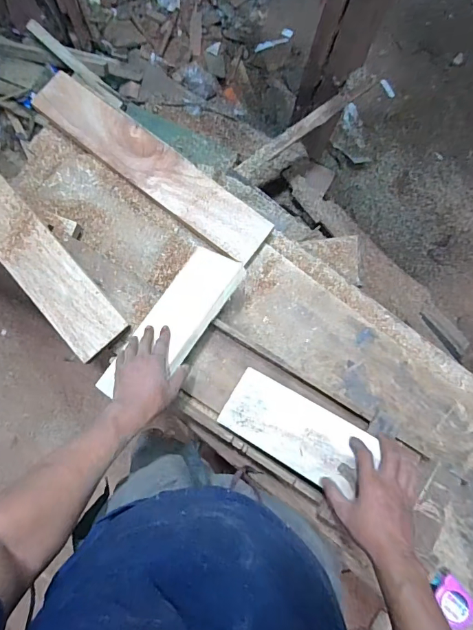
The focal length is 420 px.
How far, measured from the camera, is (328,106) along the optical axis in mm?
1079

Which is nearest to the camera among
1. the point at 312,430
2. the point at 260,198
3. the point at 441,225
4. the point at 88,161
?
the point at 312,430

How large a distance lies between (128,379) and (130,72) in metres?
1.304

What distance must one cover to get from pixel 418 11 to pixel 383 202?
3.055ft

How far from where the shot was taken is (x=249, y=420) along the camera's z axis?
0.705m

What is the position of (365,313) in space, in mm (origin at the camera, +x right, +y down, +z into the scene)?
(251, -3, 846)

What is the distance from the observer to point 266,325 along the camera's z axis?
831 mm

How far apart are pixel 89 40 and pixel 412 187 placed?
1381 millimetres

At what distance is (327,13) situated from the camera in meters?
0.965

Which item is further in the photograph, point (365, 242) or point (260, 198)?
point (365, 242)

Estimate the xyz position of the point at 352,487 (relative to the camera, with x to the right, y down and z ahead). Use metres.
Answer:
(0.170, 0.257, 0.641)

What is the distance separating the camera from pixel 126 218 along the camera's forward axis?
0.869 m

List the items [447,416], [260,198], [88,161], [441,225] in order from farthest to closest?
[441,225] > [260,198] > [88,161] > [447,416]

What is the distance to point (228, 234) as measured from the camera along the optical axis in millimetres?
826

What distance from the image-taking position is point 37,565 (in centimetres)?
38.8

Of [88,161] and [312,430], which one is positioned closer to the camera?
[312,430]

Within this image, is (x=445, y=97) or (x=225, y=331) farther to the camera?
(x=445, y=97)

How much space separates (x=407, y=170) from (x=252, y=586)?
70.55 inches

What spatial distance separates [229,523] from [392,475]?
0.970 ft

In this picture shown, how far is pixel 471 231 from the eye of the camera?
69.05 inches

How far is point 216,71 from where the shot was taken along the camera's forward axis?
1.718 meters

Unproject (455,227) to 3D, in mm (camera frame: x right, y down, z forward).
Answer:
(877, -353, 1759)

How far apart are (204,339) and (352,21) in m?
0.765
